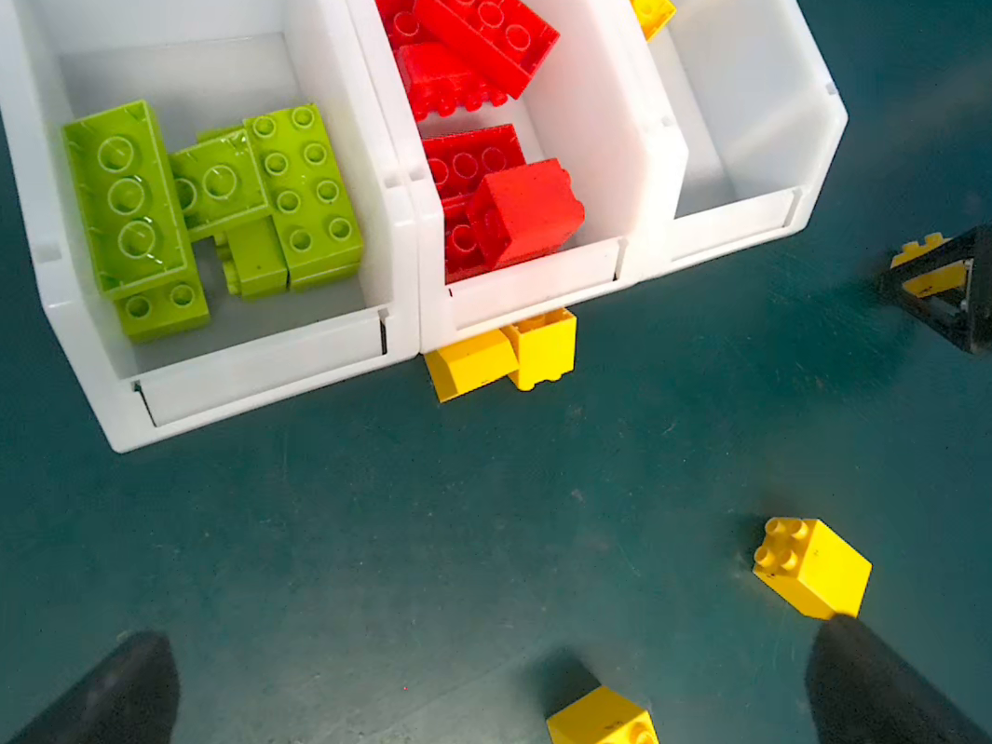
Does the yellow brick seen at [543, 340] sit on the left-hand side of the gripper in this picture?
no

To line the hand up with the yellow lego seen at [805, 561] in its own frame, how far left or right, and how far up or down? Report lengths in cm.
right 16.0 cm, down 16.0 cm

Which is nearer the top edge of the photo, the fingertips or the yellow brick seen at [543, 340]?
the yellow brick seen at [543, 340]

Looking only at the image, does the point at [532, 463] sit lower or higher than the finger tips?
higher

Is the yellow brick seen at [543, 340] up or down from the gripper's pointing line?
down

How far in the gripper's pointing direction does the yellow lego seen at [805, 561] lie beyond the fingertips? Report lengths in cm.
~15.5 cm

